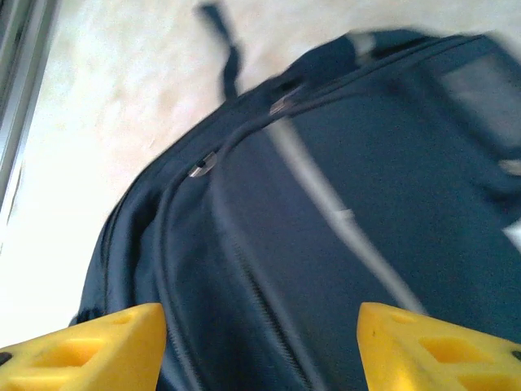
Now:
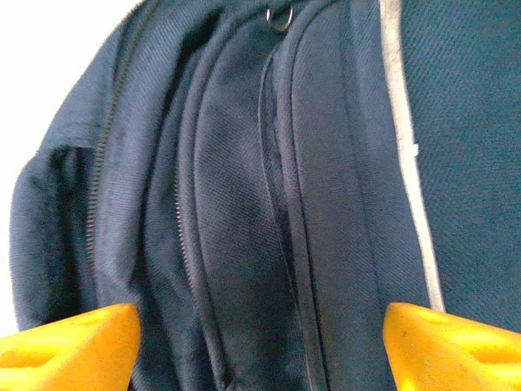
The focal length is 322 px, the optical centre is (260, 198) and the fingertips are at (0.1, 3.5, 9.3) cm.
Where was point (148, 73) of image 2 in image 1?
[117, 242]
